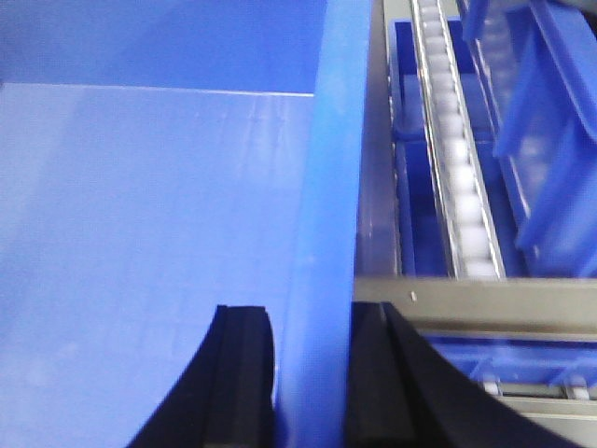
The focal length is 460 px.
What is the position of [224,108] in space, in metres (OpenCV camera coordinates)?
(-0.054, -0.074, 0.340)

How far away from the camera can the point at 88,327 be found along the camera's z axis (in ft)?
0.88

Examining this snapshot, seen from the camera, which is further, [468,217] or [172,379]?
[468,217]

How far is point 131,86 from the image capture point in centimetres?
35.6

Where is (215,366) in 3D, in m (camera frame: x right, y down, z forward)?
(-0.015, 0.029, 0.085)

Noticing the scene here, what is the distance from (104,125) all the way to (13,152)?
0.222 feet

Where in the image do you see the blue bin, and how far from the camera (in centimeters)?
(141, 234), 29.5 centimeters

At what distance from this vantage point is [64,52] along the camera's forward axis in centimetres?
33.8

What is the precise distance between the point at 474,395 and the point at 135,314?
23.6cm

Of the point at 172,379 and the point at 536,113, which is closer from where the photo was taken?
the point at 172,379

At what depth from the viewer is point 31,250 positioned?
0.30 meters

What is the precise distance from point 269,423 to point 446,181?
0.41m

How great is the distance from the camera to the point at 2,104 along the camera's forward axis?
0.35 meters

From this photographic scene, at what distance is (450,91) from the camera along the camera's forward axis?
0.56m

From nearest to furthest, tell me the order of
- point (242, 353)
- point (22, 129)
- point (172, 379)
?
point (242, 353) < point (172, 379) < point (22, 129)

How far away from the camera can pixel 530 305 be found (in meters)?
0.35

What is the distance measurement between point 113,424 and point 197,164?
6.43 inches

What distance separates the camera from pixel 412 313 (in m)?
0.35
